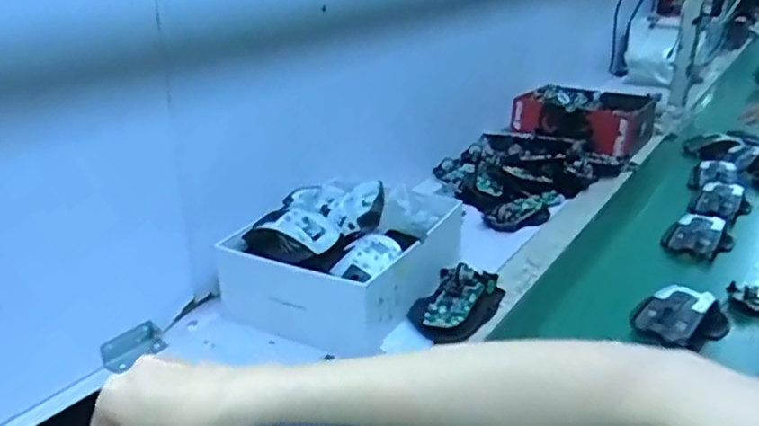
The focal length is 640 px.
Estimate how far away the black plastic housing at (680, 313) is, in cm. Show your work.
Edge pixels: (636, 307), (730, 329)
Actual size ≈ 9.9 cm
Size in pixels = √((730 − 636)² + (329 − 307)²) = 97 px
Distance from the camera = focal length × actual size ÷ size in pixels = 640 × 9.9 ÷ 97 = 65.3 cm
